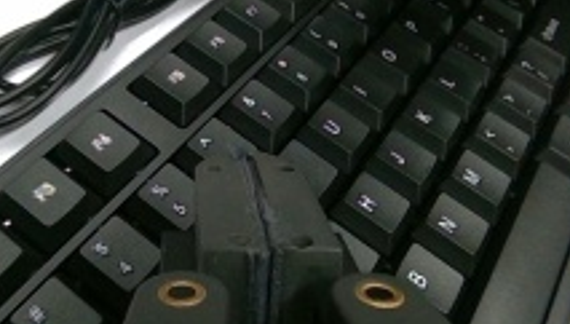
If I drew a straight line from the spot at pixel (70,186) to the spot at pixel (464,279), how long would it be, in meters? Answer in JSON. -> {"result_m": 0.095}
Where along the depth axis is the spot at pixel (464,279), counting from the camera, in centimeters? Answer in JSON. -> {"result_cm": 14.6}
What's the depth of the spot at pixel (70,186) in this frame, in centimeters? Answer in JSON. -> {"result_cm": 12.4}
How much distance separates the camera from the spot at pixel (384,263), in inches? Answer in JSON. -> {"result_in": 5.7}
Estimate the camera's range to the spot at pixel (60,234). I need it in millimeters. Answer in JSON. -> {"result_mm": 119}
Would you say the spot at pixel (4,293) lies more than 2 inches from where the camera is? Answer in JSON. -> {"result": true}
